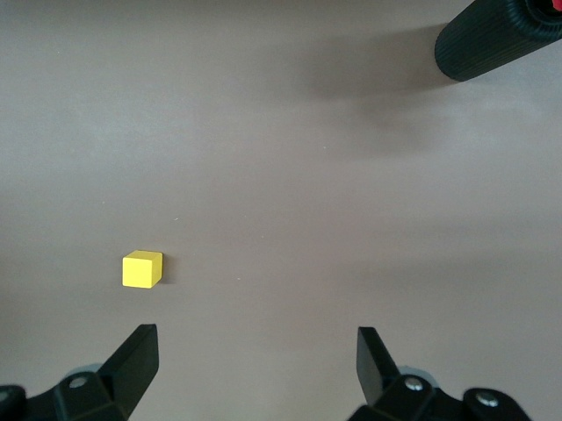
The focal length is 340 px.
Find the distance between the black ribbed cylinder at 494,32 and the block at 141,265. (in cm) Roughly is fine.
58 centimetres
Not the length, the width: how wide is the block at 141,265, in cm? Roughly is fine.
6 centimetres
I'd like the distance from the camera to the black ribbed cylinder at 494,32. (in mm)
387 millimetres
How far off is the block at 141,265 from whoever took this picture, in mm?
551 millimetres
